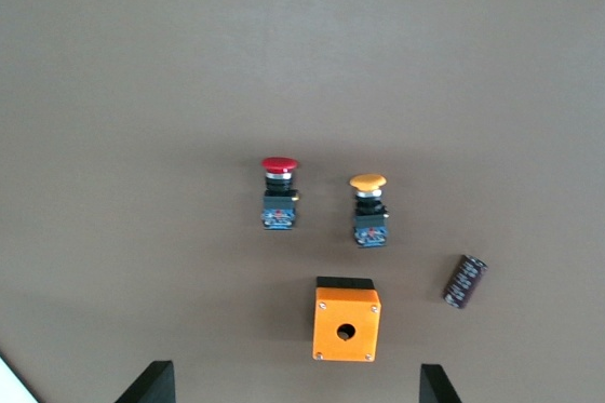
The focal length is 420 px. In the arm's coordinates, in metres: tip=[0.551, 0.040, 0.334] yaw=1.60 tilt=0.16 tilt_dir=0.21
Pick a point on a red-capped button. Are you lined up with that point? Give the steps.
Red-capped button: at (277, 165)
Going straight down, the gripper lands at: (307, 194)
Gap right in the picture: about -0.032 m
Gap up in the picture: about 0.038 m
Picture right, in the arm's axes = (cos(yaw), sin(yaw)) = (cos(1.60), sin(1.60)) = (-0.029, 1.000)
Picture up, in the arm's axes = (-sin(yaw), cos(yaw)) = (-1.000, -0.029)
Move = gap right * picture right + gap up * picture up = -0.032 * (-0.029, 1.000) + 0.038 * (-1.000, -0.029) = (-0.037, -0.033) m
New position = tip + move = (0.551, 0.040) + (-0.037, -0.033) = (0.514, 0.007) m
Length of the move = sqrt((-0.037)^2 + (-0.033)^2) = 0.050 m
Lined up (within 0.02 m)? 0.050 >= 0.02, so no
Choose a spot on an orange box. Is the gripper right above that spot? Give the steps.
Orange box: at (346, 304)
Going straight down, the gripper lands at: (307, 194)
Gap right in the picture: about 0.041 m
Gap up in the picture: about -0.113 m
Picture right, in the arm's axes = (cos(yaw), sin(yaw)) = (cos(1.60), sin(1.60)) = (-0.029, 1.000)
Picture up, in the arm's axes = (-sin(yaw), cos(yaw)) = (-1.000, -0.029)
Move = gap right * picture right + gap up * picture up = 0.041 * (-0.029, 1.000) + (-0.113) * (-1.000, -0.029) = (0.112, 0.044) m
New position = tip + move = (0.551, 0.040) + (0.112, 0.044) = (0.663, 0.084) m
Length of the move = sqrt(0.112^2 + 0.044^2) = 0.120 m
Lined up (within 0.02 m)? 0.120 >= 0.02, so no
